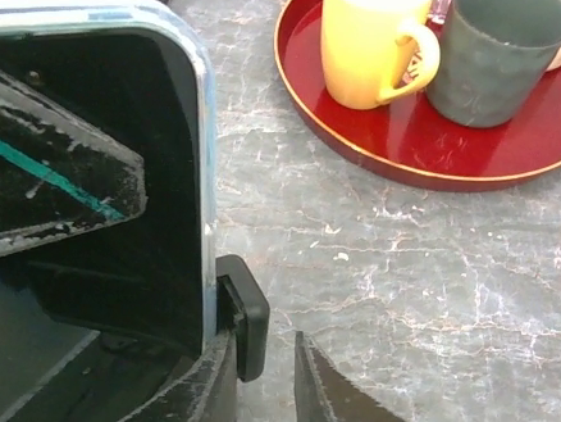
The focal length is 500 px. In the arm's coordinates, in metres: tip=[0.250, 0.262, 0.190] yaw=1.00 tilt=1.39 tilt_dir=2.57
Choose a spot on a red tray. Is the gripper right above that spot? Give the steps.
Red tray: pixel (404, 141)
Where the gripper would land: (265, 344)
Gap right in the image ≈ 0.114 m
Gap up in the image ≈ 0.253 m
Image right, in the arm's axes = (cos(yaw), sin(yaw)) = (cos(1.00), sin(1.00)) = (0.540, 0.841)
Image up, in the arm's axes = (-sin(yaw), cos(yaw)) = (-0.841, 0.540)
Move = gap right · image right + gap up · image up = 0.114 · (0.540, 0.841) + 0.253 · (-0.841, 0.540) = (-0.151, 0.232) m
Target = tip + move = (0.250, 0.262) + (-0.151, 0.232) = (0.099, 0.494) m
Length of the move = √((-0.151)² + 0.232²) = 0.277 m
Lined up (within 0.02 m)? 0.277 ≥ 0.02, so no
